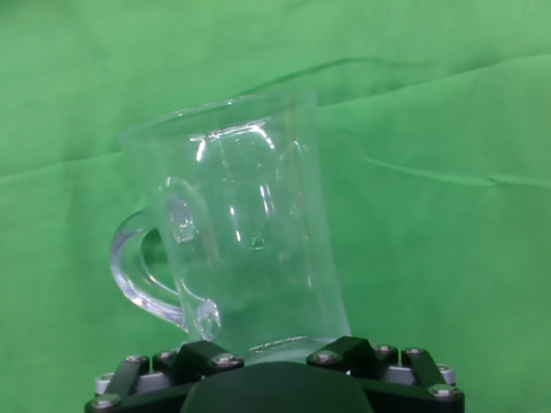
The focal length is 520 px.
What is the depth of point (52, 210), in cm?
27.8
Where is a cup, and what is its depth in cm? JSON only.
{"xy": [224, 155], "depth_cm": 24.0}
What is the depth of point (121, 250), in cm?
26.2
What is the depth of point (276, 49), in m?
0.273
